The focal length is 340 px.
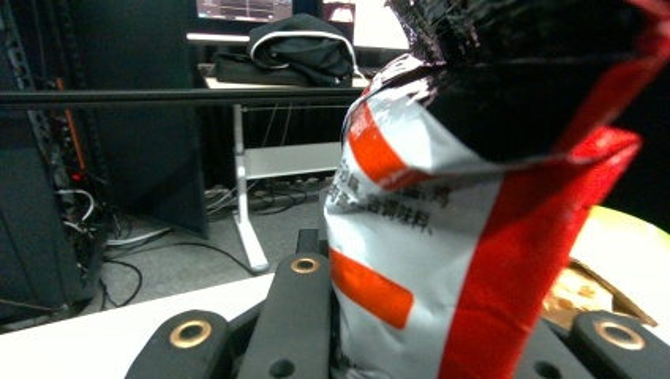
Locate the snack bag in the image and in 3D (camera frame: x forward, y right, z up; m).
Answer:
[490,206], at (0.050, 0.023, -0.002)

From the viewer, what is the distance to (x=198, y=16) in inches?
48.77

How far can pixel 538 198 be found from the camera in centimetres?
4.7

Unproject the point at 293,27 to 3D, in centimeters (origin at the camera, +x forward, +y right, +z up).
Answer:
(106.1, -13.0, 50.4)

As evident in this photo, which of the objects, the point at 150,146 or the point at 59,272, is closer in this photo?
the point at 59,272

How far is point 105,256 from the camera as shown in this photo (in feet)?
4.711

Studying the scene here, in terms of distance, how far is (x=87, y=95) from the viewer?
79.6 centimetres

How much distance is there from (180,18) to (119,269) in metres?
0.993

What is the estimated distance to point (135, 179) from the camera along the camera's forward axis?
4.760 feet

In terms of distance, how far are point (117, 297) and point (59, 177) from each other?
0.522 metres

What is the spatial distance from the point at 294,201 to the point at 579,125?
193.8 centimetres

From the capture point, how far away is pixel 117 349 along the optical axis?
0.310 meters

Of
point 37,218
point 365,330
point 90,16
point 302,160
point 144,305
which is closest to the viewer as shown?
point 365,330

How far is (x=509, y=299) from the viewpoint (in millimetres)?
51

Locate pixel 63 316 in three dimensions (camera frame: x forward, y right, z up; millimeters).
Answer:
(1119, -891, -417)

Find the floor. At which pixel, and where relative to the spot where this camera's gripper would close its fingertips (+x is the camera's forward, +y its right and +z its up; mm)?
(180,273), offset (1268, -632, -332)

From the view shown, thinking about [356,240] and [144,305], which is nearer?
[356,240]

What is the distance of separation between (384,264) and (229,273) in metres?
1.450

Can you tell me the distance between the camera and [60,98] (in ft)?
2.555
